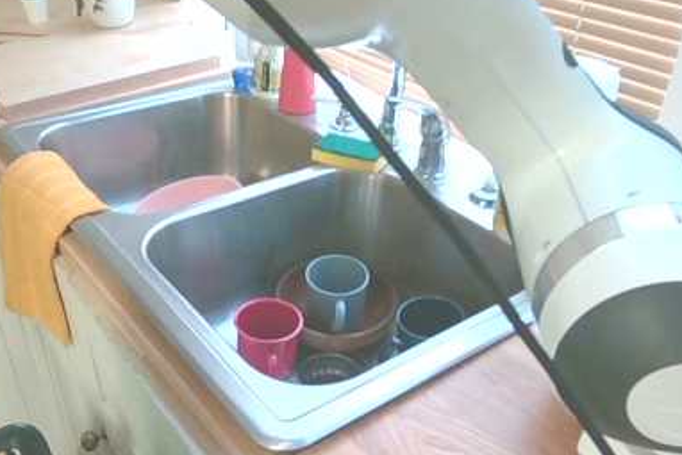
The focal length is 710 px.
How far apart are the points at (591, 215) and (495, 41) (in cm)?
8.6
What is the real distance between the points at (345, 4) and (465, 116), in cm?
14.2
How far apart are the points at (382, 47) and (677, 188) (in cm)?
13.9
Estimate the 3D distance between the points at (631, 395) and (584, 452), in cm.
20.2
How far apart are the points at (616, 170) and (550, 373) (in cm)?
10.1
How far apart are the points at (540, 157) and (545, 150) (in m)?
0.004
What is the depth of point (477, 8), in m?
0.292
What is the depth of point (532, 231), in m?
0.336
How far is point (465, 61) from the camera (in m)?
0.314
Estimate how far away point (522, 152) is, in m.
0.347
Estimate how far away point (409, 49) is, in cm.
30.1
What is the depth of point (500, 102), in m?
0.328
